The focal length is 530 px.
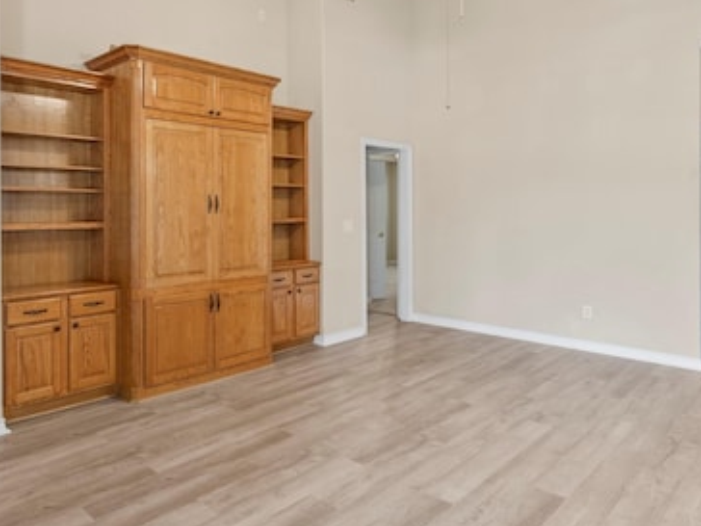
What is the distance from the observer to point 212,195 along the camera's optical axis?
14.0 feet

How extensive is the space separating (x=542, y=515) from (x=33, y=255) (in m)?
3.63

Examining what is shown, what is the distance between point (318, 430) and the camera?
11.5 ft

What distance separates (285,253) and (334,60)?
82.8 inches

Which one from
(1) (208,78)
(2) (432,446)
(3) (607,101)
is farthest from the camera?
(3) (607,101)

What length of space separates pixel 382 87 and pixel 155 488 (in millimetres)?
4748

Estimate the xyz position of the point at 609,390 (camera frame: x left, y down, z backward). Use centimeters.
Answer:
(-198, 95, -439)

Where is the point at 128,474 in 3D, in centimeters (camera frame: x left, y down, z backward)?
(120, 112, -288)

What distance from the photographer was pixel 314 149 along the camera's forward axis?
5387 mm

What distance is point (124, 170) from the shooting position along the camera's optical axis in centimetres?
381

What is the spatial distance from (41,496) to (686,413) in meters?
4.04

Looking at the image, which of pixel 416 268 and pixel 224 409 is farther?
pixel 416 268

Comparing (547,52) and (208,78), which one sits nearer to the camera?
(208,78)

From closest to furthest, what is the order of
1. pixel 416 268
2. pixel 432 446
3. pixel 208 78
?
pixel 432 446, pixel 208 78, pixel 416 268

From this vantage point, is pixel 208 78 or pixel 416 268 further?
pixel 416 268

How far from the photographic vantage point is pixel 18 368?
134 inches

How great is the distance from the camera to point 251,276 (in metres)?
4.65

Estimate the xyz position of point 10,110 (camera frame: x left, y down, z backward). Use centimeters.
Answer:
(246, -110, -355)

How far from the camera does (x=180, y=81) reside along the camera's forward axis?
393cm

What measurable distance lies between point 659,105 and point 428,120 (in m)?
2.39

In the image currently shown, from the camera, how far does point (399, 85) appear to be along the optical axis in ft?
20.6

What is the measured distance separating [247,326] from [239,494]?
204cm

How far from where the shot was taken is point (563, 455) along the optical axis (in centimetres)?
328
